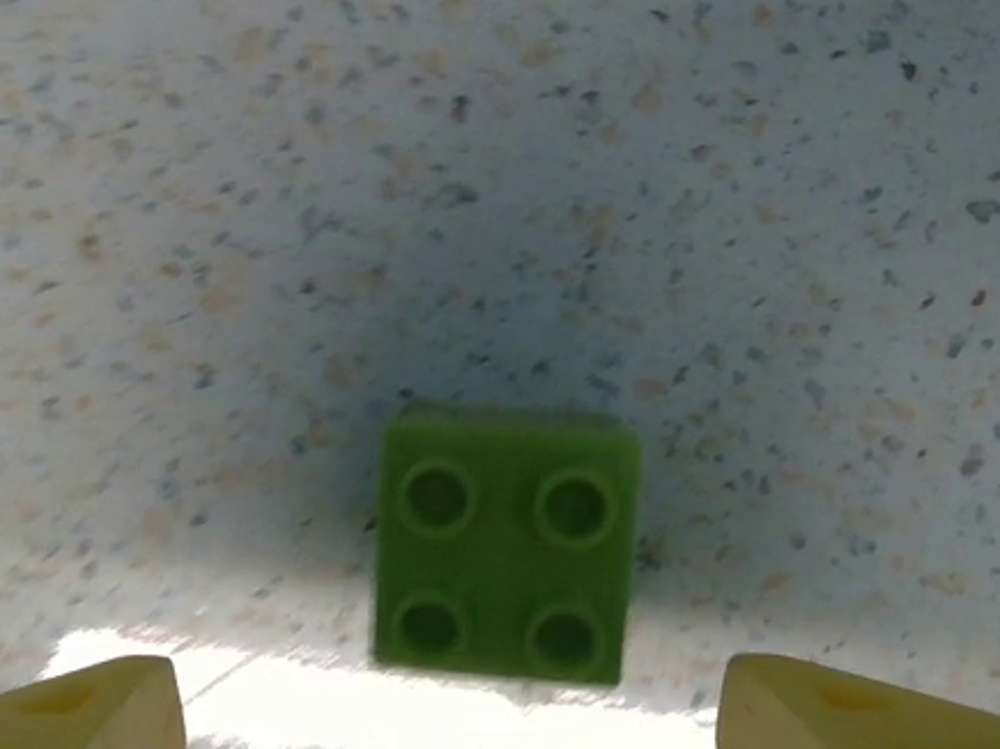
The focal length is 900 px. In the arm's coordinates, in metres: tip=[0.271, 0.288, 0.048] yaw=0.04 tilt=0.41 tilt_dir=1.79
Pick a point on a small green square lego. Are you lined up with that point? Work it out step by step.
Small green square lego: pixel (509, 541)
Spot straight below the gripper: (459, 644)
Gap right in the image ~ 0.007 m
Gap up in the image ~ 0.013 m
Image right, in the arm's axes = (cos(yaw), sin(yaw)) = (cos(0.04), sin(0.04)) = (0.999, 0.040)
Image up, in the arm's axes = (-sin(yaw), cos(yaw)) = (-0.040, 0.999)
Move = gap right * image right + gap up * image up = 0.007 * (0.999, 0.040) + 0.013 * (-0.040, 0.999) = (0.006, 0.013) m
Goal = tip + move = (0.271, 0.288) + (0.006, 0.013) = (0.277, 0.301) m
Length of the move = sqrt(0.006**2 + 0.013**2) = 0.014 m
Lined up (within 0.02 m)? 0.014 < 0.02, so yes
